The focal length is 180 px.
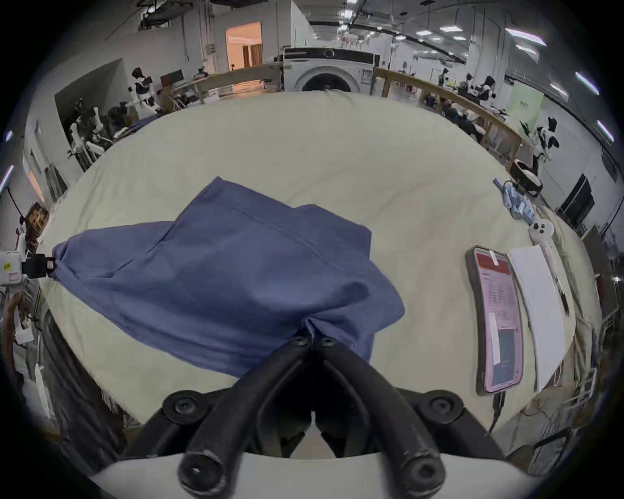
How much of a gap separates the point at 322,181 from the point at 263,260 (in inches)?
5.84

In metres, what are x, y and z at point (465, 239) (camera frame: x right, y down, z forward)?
(0.192, -0.012, 0.179)

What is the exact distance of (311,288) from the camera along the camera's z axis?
0.347 ft

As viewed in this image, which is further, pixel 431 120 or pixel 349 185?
pixel 431 120

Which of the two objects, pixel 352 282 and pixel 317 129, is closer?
pixel 352 282

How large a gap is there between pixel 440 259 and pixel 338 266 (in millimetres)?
127

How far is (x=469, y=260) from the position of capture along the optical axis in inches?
6.42

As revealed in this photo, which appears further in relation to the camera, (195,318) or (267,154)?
(267,154)

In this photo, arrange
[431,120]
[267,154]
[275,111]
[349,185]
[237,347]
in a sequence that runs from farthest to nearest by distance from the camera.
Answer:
[431,120]
[275,111]
[267,154]
[349,185]
[237,347]

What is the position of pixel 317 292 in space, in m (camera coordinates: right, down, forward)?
(0.003, 0.025, 0.105)

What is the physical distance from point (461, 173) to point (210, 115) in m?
0.750

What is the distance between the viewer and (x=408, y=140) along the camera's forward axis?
1.063 feet

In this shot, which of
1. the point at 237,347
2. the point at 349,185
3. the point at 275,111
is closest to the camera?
the point at 237,347

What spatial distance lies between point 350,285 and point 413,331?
0.249ft

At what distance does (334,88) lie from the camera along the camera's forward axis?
946 millimetres

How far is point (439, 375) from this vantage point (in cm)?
10.3

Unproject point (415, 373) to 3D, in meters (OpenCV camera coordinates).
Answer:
(0.080, 0.096, 0.107)

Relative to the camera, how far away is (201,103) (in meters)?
1.176

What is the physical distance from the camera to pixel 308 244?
0.404 feet

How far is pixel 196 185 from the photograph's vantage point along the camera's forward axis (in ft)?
0.729

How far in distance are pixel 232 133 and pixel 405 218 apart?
0.379 m

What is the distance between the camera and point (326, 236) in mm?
131

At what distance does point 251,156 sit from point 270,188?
0.315ft
